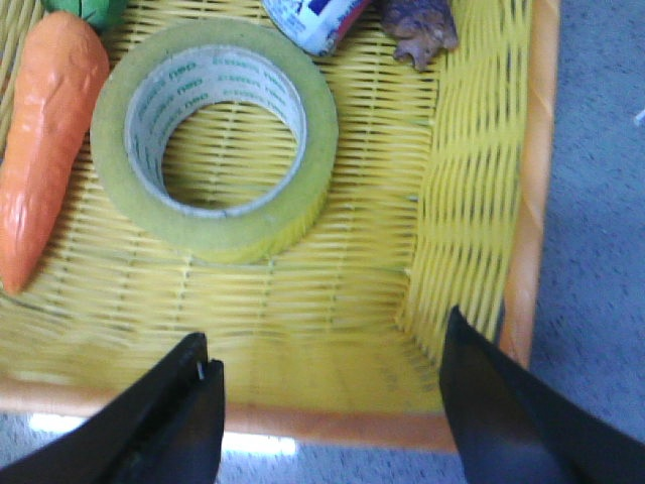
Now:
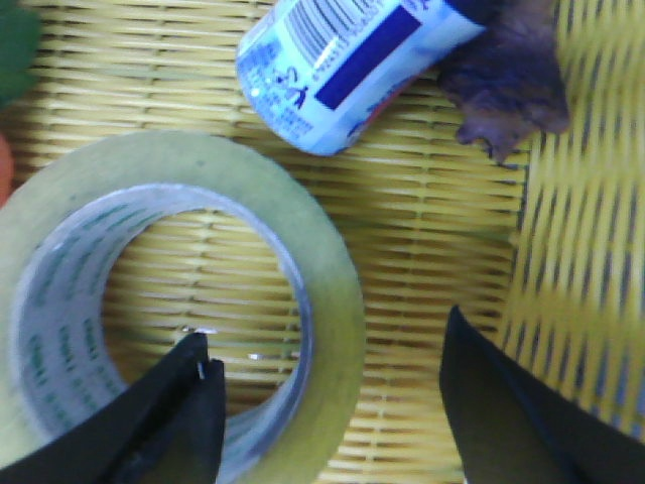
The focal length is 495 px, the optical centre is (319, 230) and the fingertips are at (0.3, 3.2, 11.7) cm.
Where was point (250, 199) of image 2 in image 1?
[270, 54]
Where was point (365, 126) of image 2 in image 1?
[336, 35]
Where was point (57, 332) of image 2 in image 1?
[144, 147]
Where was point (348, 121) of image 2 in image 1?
[326, 26]
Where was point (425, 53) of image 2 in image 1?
out of view
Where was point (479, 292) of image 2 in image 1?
[410, 155]
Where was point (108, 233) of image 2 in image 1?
[177, 95]
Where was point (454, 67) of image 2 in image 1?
[388, 7]
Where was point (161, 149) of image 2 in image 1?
[219, 26]
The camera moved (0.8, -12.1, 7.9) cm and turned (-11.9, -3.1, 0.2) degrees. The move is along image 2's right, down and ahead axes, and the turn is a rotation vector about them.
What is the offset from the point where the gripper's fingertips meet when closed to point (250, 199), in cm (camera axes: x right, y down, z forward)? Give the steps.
Same point in image 1: (270, 54)
Lens distortion: small
Without the rotation = (270, 54) rotated by (11.9, 3.1, -0.2) degrees = (292, -72)
Parallax in y = -72 − 199 = -271 px
Pixels from centre = -72 − 230 = -302 px
Depth = (focal length × move down − pixels from centre × move ahead) / parallax = (495 × (-12.1) − (-302) × 7.9) / (-271) = (-5989.5 − (-2385.8)) / (-271) = -3603.7 / (-271) = 13.3 cm
Right of the camera = (x − centre x) × depth / focal length = (250 − 319) × 13.3 / 495 = -1.9 cm
Down from the camera = (y − centre y) × depth / focal length = (199 − 230) × 13.3 / 495 = -0.8 cm
From the fingertips = (right, down, depth) − fingertips = (-1.9, -0.8, 13.3) − (0.3, 3.2, 11.7) = (-2.2, -4.0, 1.6) cm
Would the fingertips close on that exact spot? no
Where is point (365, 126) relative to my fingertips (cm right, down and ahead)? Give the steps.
Same point in image 1: (336, 35)
Lens distortion: small
Without the rotation = (336, 35) rotated by (11.9, 3.1, -0.2) degrees = (366, -98)
Parallax in y = -98 − 126 = -224 px
Pixels from centre = -98 − 230 = -328 px
Depth = (focal length × move down − pixels from centre × move ahead) / parallax = (495 × (-12.1) − (-328) × 7.9) / (-224) = (-5989.5 − (-2591.2)) / (-224) = -3398.3 / (-224) = 15.2 cm
Right of the camera = (x − centre x) × depth / focal length = (365 − 319) × 15.2 / 495 = 1.4 cm
Down from the camera = (y − centre y) × depth / focal length = (126 − 230) × 15.2 / 495 = -3.2 cm
From the fingertips = (right, down, depth) − fingertips = (1.4, -3.2, 15.2) − (0.3, 3.2, 11.7) = (1.1, -6.4, 3.5) cm
Would the fingertips close on that exact spot? no
